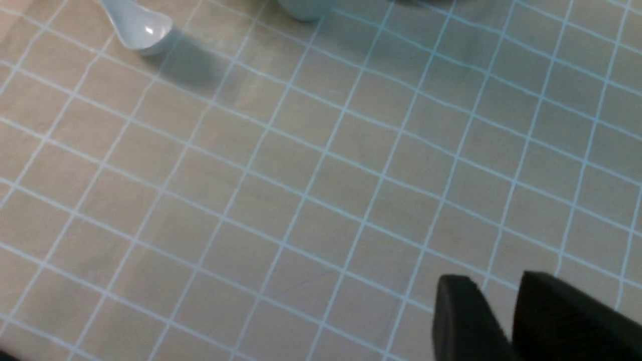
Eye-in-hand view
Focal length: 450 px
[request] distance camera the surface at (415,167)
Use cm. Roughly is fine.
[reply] 35 cm
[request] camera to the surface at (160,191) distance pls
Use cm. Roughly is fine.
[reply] 33 cm
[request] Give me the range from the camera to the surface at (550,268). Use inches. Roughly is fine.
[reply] 13 in
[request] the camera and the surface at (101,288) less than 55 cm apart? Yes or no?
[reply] Yes
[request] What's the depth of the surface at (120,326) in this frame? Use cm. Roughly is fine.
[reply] 31 cm
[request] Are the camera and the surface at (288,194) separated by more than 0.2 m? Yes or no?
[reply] Yes
